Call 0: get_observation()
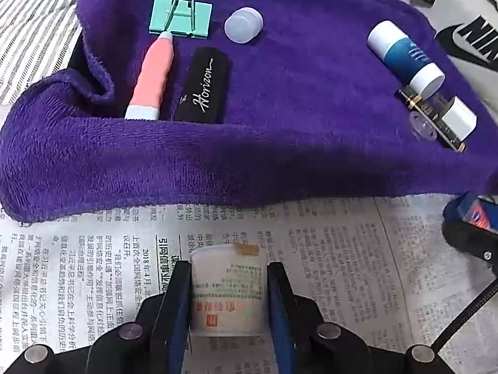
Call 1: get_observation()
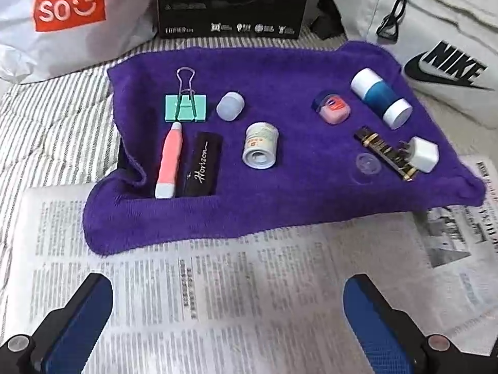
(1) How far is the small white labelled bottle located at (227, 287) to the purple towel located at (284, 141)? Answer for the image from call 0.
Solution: Roughly 6.3 centimeters in a straight line.
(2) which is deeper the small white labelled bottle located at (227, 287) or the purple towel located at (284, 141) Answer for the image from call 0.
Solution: That would be the purple towel.
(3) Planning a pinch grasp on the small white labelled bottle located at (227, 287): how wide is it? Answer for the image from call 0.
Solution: I'd say 2.5 centimeters.
